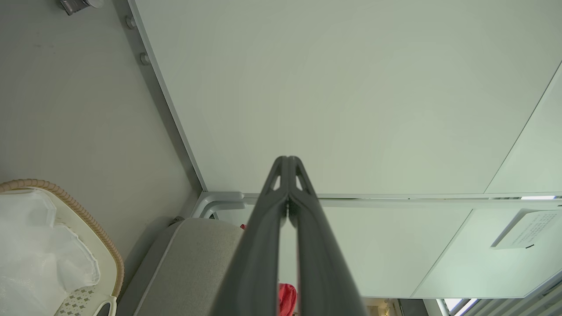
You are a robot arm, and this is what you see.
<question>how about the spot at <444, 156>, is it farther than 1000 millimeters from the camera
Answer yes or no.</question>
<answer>no</answer>
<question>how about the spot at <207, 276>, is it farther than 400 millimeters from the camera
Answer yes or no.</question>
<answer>yes</answer>
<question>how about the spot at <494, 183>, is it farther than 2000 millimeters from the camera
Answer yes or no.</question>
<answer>no</answer>
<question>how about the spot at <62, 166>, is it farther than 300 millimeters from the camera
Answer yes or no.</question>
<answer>yes</answer>
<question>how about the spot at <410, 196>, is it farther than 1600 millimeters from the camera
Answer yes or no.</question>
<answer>no</answer>
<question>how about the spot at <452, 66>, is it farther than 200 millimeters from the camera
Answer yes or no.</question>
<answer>yes</answer>
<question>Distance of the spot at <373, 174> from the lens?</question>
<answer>834 millimeters</answer>
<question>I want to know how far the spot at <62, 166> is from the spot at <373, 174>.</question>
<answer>930 millimeters</answer>
